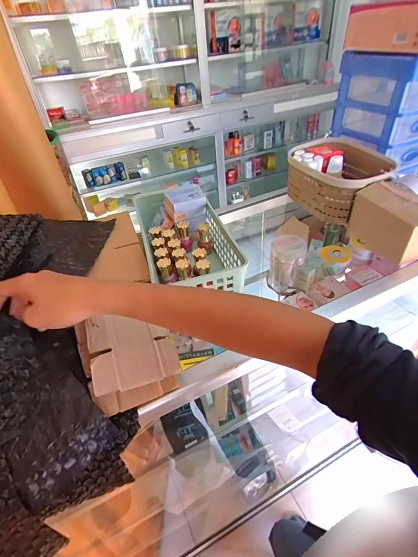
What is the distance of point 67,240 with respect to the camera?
486 mm

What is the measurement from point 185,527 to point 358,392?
1.15 meters

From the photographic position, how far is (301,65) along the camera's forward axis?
2140 mm

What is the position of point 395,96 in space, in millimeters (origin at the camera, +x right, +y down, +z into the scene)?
(360, -352, 569)

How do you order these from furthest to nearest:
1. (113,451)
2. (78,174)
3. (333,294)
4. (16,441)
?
(78,174), (333,294), (113,451), (16,441)

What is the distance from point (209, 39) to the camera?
180.1 cm

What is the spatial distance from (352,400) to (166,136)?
69.26 inches

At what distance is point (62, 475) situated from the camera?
0.975ft

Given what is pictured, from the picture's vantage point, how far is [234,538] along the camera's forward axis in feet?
3.35

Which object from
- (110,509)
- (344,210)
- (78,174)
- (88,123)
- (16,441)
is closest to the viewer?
(16,441)

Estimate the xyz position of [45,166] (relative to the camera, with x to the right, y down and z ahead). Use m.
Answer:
(-0.343, -0.234, 0.617)

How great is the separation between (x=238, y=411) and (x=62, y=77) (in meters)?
1.85

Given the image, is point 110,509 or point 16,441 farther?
point 110,509

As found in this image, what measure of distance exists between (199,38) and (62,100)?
2.780 feet

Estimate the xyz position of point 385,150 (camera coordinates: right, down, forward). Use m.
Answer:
(0.366, -0.266, 0.610)

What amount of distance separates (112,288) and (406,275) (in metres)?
0.49

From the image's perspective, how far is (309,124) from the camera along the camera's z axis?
2188 mm

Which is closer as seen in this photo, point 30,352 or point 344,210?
point 30,352

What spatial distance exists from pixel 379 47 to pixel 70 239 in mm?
665

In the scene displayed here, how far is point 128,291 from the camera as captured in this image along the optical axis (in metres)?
0.28

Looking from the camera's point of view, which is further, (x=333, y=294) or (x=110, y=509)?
(x=110, y=509)

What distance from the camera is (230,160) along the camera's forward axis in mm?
2009

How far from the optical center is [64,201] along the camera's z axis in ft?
2.19
